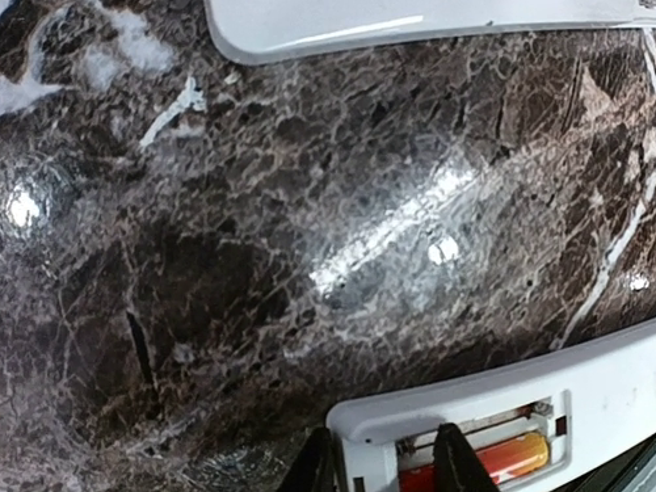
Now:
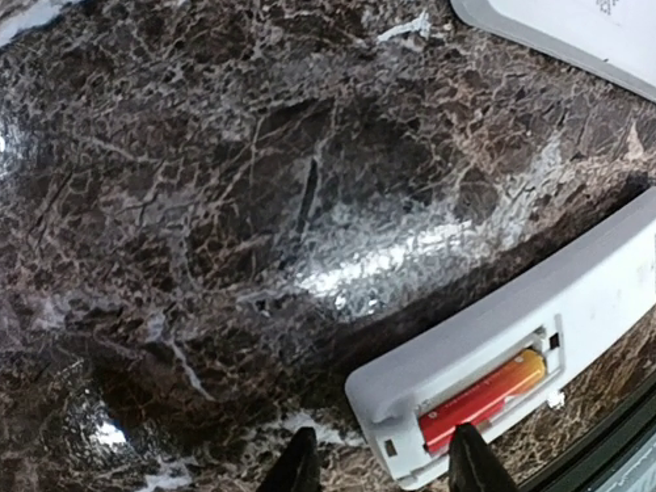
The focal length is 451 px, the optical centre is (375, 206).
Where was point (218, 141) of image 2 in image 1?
[34, 327]
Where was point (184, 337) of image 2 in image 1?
[101, 488]
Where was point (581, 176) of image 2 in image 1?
[516, 176]
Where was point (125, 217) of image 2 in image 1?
[2, 411]
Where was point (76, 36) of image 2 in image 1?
out of view
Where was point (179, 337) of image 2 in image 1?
[97, 489]
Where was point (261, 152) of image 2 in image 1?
[76, 324]
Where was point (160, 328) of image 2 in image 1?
[78, 486]
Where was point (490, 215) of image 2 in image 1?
[380, 285]
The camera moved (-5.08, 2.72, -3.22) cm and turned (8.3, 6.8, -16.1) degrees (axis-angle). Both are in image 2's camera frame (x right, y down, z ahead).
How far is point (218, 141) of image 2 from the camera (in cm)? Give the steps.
Same point in image 1: (34, 327)
Lens distortion: too large to triangulate
Depth by eye ~ 9.3 cm
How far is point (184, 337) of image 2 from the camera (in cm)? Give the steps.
Same point in image 1: (101, 488)
Lens distortion: too large to triangulate
Depth by eye ~ 9.5 cm
